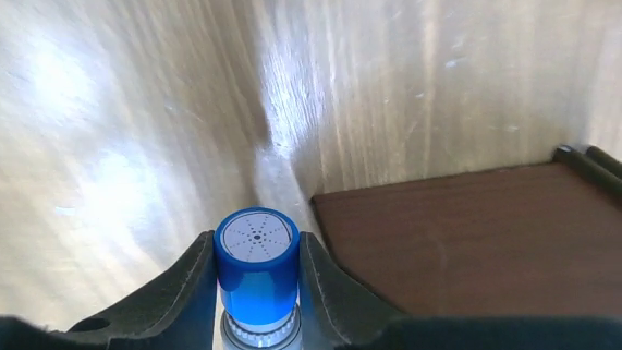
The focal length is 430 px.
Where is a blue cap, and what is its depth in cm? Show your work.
Position in the image: (257, 238)
Endpoints: (257, 207), (257, 325)
Apparent size = 325 − 207 = 118 px
True size ≈ 3.9 cm
Depth = focal length × true size / apparent size = 430 × 3.9 / 118 = 14.2 cm
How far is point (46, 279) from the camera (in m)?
0.195
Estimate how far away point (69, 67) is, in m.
0.149
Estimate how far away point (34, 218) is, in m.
0.178
